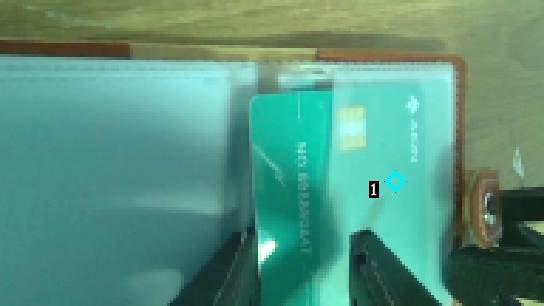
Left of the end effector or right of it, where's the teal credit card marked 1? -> right
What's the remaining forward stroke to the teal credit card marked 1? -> about 2.2 cm
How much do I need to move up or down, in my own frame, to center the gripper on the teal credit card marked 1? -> 0.6 cm up
